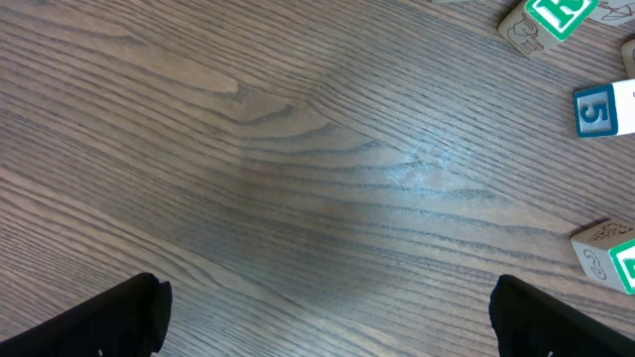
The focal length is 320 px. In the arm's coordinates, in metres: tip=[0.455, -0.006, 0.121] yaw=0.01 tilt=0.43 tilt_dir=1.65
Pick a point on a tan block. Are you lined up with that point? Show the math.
Tan block: pixel (521, 30)
Spot straight below the gripper: (323, 223)
Gap right in the image ≈ 0.118 m
Gap up in the image ≈ 0.122 m
Image right, in the arm's axes = (cos(yaw), sin(yaw)) = (cos(0.01), sin(0.01)) = (1.000, 0.010)
Image up, in the arm's axes = (-sin(yaw), cos(yaw)) = (-0.010, 1.000)
Move = gap right · image right + gap up · image up = 0.118 · (1.000, 0.010) + 0.122 · (-0.010, 1.000) = (0.117, 0.123) m
Target = tip + move = (0.455, -0.006) + (0.117, 0.123) = (0.572, 0.117) m
Distance to move = √(0.117² + 0.123²) = 0.170 m
Lined up (within 0.02 m)? 0.170 ≥ 0.02, so no
